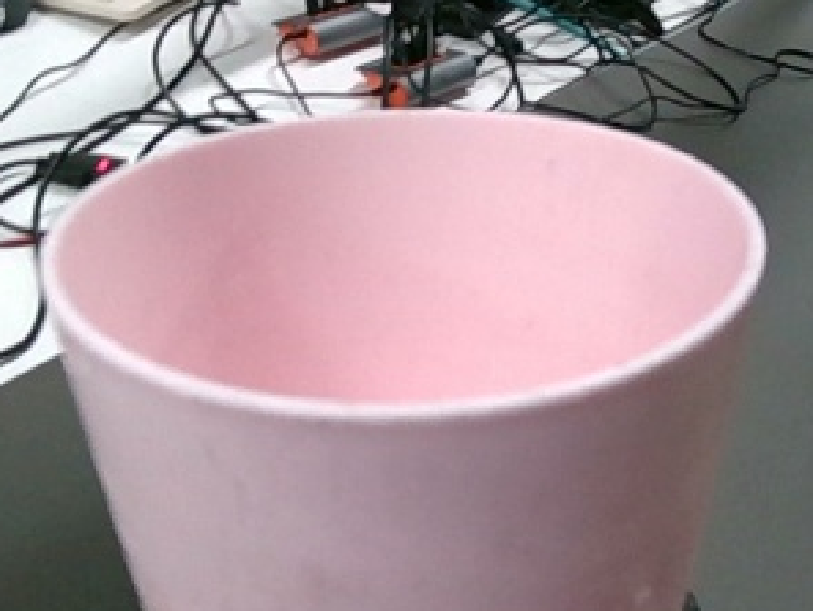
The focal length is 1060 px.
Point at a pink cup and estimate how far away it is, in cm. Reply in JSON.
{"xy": [401, 368], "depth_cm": 14.8}
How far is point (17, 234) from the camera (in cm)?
70.6
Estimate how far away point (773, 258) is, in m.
0.837
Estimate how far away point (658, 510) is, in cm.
9.4
